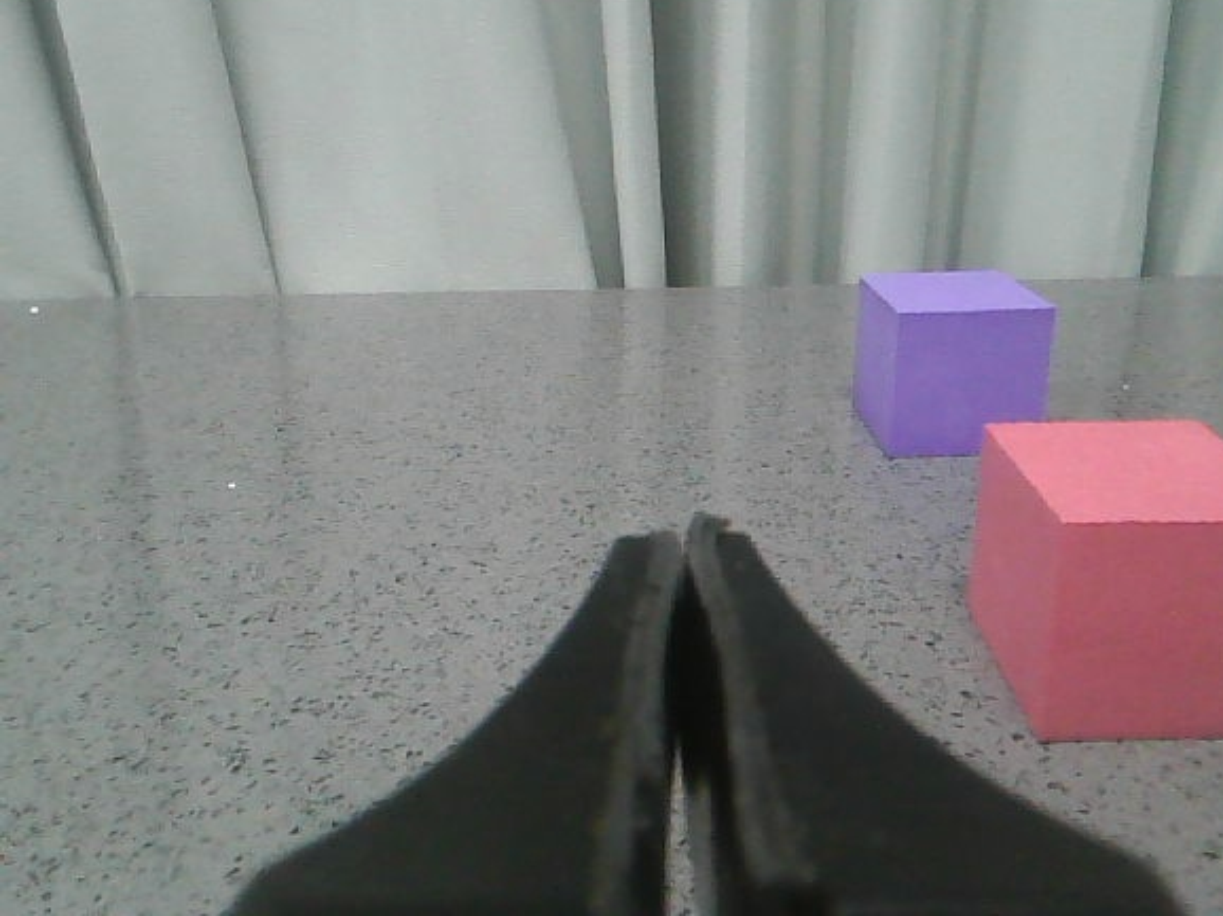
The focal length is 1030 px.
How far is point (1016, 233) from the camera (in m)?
0.68
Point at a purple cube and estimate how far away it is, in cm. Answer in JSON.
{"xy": [953, 343], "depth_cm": 39.2}
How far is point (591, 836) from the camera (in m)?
0.06
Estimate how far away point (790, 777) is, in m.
0.07
